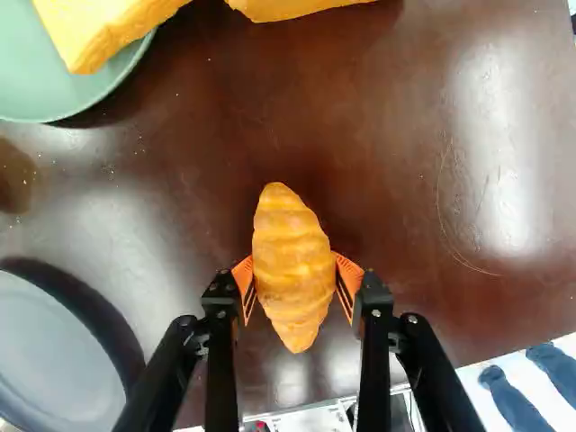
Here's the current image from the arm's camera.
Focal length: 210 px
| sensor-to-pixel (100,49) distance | 0.14 metres |
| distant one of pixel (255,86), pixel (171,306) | pixel (171,306) |
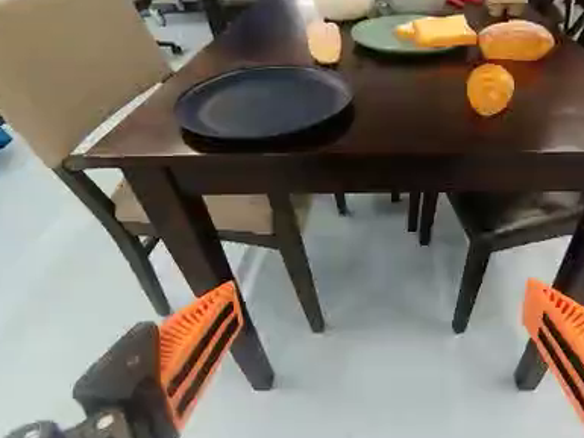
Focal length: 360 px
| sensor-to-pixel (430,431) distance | 0.77 metres |
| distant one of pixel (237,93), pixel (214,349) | pixel (237,93) |
